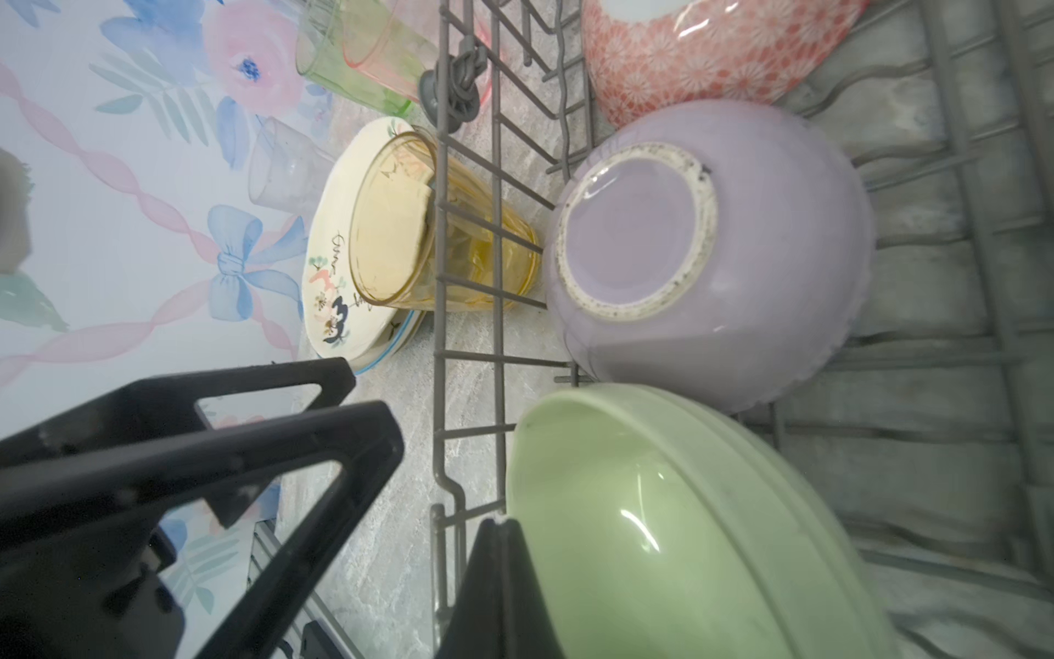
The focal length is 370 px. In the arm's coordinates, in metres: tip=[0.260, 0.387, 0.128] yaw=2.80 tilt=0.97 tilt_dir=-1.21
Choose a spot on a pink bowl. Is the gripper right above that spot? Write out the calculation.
Pink bowl: at (667, 51)
Where the gripper would land: (656, 483)
Offset right in the image ≈ 0.039 m
Offset up in the image ≈ 0.159 m
Image right, in the arm's axes = (cos(yaw), sin(yaw)) = (cos(2.80), sin(2.80)) = (-0.942, 0.335)
Image up, in the arm's axes = (-sin(yaw), cos(yaw)) = (-0.335, -0.942)
Move = offset right * image right + offset up * image up = 0.039 * (-0.942, 0.335) + 0.159 * (-0.335, -0.942) = (-0.090, -0.137) m
Goal = tip + move = (0.260, 0.387) + (-0.090, -0.137) = (0.170, 0.250) m
Length of the move = sqrt((-0.090)^2 + (-0.137)^2) = 0.164 m
Lined up (within 0.02 m)? 0.164 >= 0.02, so no
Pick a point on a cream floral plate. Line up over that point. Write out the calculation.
Cream floral plate: at (346, 323)
Where the gripper would land: (656, 483)
Offset right in the image ≈ -0.244 m
Offset up in the image ≈ 0.104 m
Image right, in the arm's axes = (cos(yaw), sin(yaw)) = (cos(2.80), sin(2.80)) = (-0.942, 0.335)
Image up, in the arm's axes = (-sin(yaw), cos(yaw)) = (-0.335, -0.942)
Move = offset right * image right + offset up * image up = -0.244 * (-0.942, 0.335) + 0.104 * (-0.335, -0.942) = (0.195, -0.180) m
Goal = tip + move = (0.260, 0.387) + (0.195, -0.180) = (0.455, 0.207) m
Length of the move = sqrt(0.195^2 + (-0.180)^2) = 0.265 m
Lined up to begin with (within 0.02 m)? 0.265 >= 0.02, so no
